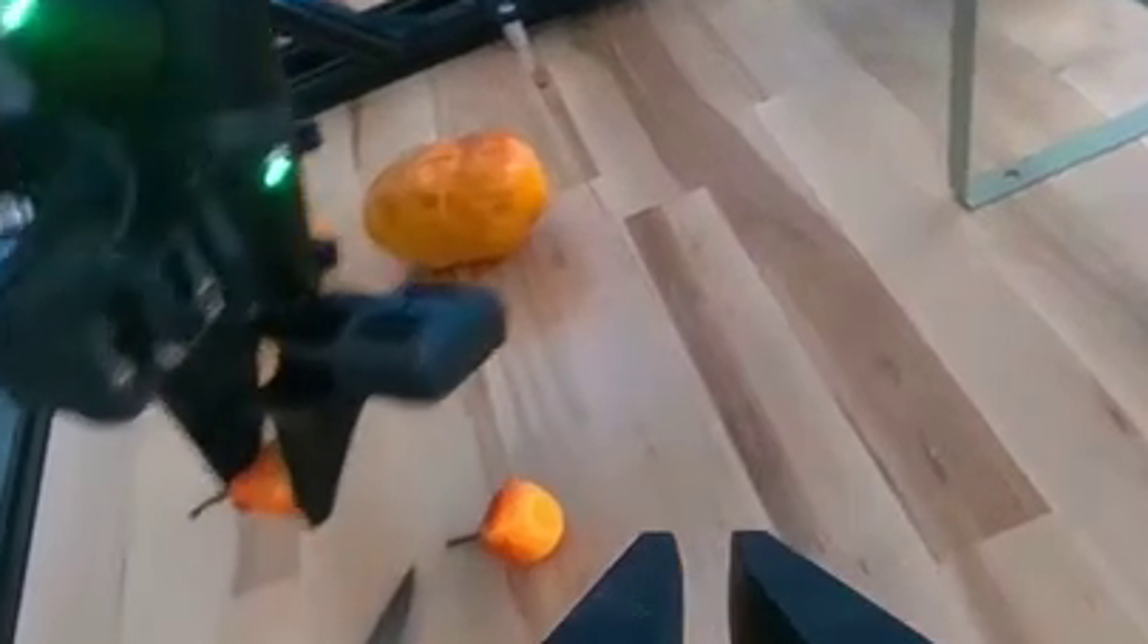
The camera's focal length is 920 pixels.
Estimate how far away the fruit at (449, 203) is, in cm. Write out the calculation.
Actual size ≈ 9.0 cm
Edge pixels: (367, 220), (545, 185)
Size in pixels = √((545 − 367)² + (220 − 185)²) = 181 px
Distance from the camera = focal length × actual size / size in pixels = 920 × 9.0 / 181 = 45.7 cm
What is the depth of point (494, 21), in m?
0.59
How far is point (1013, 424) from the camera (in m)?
0.34
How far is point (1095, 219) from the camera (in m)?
0.39
